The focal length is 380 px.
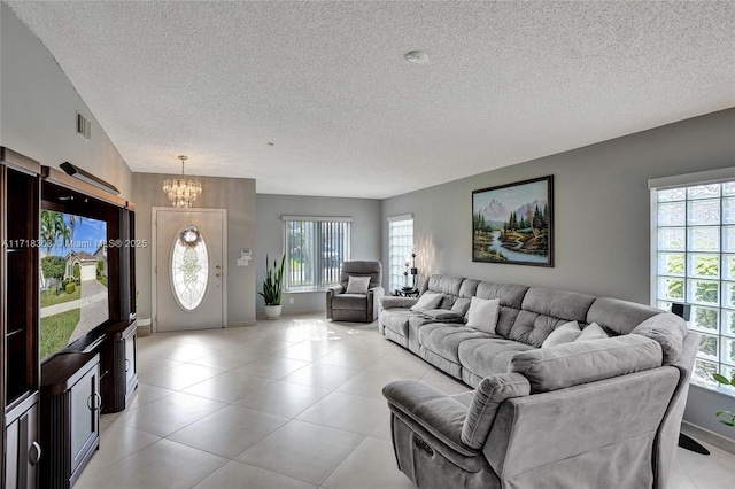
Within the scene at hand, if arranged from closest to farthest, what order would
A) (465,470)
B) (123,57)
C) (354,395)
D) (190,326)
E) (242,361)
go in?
(465,470) → (123,57) → (354,395) → (242,361) → (190,326)

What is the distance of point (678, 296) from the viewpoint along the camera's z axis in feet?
10.8

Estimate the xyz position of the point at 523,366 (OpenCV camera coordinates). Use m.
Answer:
(0.71, 0.56, 1.75)

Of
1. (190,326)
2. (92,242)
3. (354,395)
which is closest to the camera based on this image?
(92,242)

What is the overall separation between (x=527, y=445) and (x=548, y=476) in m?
0.27

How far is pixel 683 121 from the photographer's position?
317 cm

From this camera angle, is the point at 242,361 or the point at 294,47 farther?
the point at 242,361

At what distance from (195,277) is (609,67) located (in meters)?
6.10

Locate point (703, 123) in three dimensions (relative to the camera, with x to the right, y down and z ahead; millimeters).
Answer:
(2662, -960, 3049)

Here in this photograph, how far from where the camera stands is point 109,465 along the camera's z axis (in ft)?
8.27

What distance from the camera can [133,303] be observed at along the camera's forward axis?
12.6 ft

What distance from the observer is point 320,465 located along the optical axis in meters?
2.52

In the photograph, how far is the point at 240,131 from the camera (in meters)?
3.65

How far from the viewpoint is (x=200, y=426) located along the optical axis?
304cm

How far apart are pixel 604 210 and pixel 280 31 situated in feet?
11.4

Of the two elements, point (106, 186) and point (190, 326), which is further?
point (190, 326)

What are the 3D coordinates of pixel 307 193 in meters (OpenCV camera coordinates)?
(-1.24, -1.05, 7.91)

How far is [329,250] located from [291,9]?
6834mm

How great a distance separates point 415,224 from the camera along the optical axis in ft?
24.3

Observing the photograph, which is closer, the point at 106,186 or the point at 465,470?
the point at 465,470

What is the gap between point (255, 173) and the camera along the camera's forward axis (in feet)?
19.4

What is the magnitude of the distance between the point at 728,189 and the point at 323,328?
541 centimetres

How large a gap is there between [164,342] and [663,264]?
6059 mm
